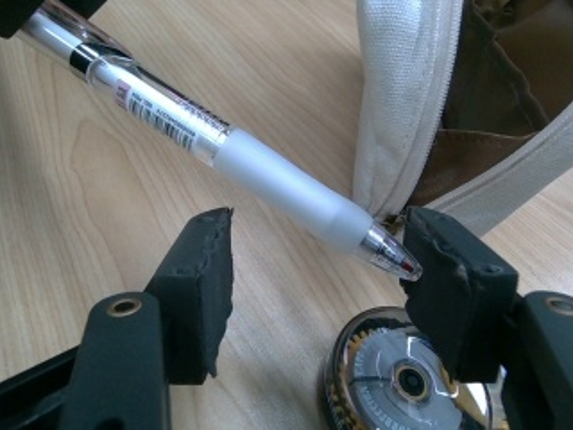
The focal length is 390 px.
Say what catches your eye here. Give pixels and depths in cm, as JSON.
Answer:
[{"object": "round tape dispenser", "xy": [403, 377], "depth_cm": 11.1}]

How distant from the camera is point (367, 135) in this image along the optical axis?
13.8 cm

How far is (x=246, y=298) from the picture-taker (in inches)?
5.27

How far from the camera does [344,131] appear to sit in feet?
0.72

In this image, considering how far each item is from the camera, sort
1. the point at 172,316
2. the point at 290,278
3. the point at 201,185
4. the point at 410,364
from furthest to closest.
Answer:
the point at 201,185
the point at 290,278
the point at 410,364
the point at 172,316

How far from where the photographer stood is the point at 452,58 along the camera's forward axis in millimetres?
105

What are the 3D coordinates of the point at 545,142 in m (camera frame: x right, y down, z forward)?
(0.074, -0.021, 0.111)

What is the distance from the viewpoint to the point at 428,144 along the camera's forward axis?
0.384 ft

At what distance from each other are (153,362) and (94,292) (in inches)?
3.20

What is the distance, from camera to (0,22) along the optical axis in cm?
9.0

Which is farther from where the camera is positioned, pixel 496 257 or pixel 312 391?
pixel 312 391

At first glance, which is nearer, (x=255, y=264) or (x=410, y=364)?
(x=410, y=364)

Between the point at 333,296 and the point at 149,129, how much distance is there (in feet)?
0.38

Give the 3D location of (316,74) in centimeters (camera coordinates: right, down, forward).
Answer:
(2.0, -9.6, 26.4)

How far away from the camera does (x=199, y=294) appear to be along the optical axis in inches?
2.73

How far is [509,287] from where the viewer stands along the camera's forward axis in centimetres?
6.7

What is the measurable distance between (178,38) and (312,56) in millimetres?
94

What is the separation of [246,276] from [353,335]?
4.4 cm
